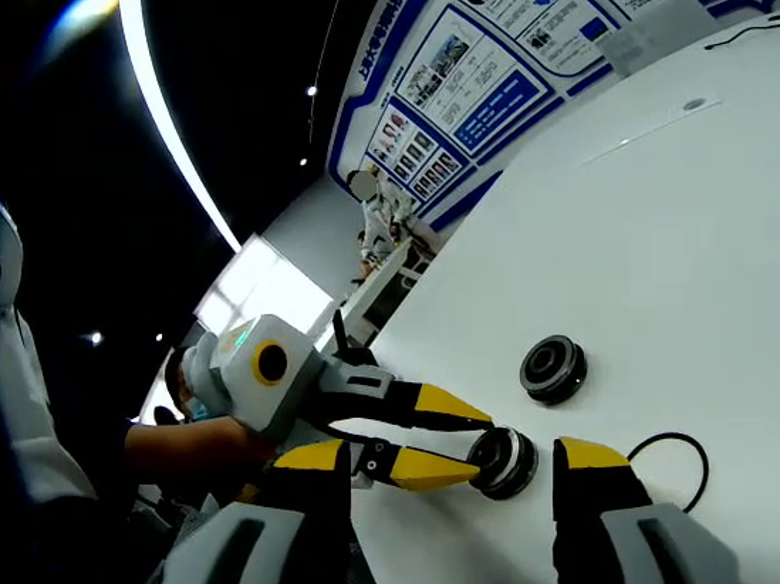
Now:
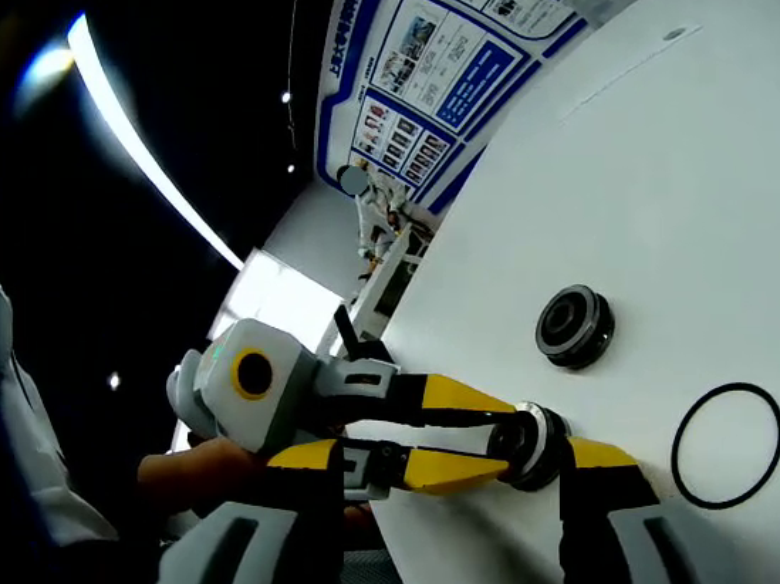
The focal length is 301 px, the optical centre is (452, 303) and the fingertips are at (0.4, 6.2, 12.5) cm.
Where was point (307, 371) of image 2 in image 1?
[315, 368]
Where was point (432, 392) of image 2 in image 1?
[424, 399]
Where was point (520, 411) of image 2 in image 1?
[498, 427]
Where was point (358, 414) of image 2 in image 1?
[356, 411]
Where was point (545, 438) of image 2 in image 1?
[517, 457]
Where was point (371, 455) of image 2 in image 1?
[364, 449]
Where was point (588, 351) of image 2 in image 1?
[561, 392]
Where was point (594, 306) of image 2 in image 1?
[572, 355]
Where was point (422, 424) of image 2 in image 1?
[410, 425]
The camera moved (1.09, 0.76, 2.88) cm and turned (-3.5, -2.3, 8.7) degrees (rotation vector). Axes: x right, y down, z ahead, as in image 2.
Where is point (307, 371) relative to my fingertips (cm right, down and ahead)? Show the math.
In image 1: (315, 368)
Lens distortion: too large to triangulate
Depth ≈ 16.9 cm
Right of the camera ≈ -9.0 cm
Down from the camera ≈ 4.3 cm
Offset = (right, down, depth) − fingertips = (-9.0, 4.3, 16.9) − (0.4, 6.2, 12.5) = (-9.4, -1.9, 4.4) cm
Would the fingertips close on that exact spot? no
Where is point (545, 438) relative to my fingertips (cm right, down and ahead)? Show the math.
In image 1: (517, 457)
Lens distortion: too large to triangulate
Depth ≈ 11.5 cm
Right of the camera ≈ 4.0 cm
Down from the camera ≈ 5.8 cm
Offset = (right, down, depth) − fingertips = (4.0, 5.8, 11.5) − (0.4, 6.2, 12.5) = (3.6, -0.4, -1.0) cm
Would the fingertips close on that exact spot? maybe
